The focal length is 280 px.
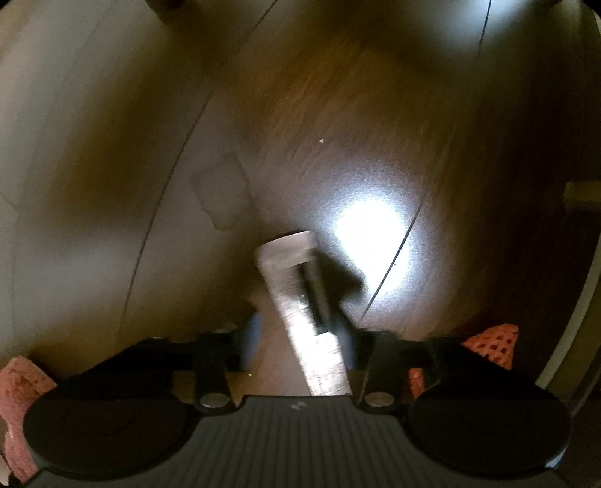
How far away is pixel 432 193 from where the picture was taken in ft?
0.44

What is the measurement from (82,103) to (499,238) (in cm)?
27.8

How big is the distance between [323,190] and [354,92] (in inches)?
2.22

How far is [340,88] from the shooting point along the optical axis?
12.8 cm

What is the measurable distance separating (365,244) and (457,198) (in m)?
0.06

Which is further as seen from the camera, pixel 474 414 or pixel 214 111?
pixel 214 111

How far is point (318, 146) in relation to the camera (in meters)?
0.13

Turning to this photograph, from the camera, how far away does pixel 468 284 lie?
5.49 inches

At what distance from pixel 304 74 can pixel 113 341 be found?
199 mm

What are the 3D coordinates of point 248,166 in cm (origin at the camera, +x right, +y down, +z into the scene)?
(-2.4, -4.2, 13.4)

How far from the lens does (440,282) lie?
0.14 meters

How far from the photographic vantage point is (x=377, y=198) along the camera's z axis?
136 mm

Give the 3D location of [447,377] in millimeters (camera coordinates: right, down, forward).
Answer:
(41, 34, 63)

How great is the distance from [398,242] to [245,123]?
99 millimetres

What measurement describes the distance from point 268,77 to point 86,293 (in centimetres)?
17.2

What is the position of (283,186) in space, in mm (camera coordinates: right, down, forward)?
(-7, -31, 136)

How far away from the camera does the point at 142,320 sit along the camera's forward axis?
0.482ft

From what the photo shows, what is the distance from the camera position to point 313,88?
0.13 metres

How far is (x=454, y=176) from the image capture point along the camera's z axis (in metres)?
0.13

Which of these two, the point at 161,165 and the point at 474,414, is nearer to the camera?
the point at 474,414

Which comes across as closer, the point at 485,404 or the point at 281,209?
the point at 485,404
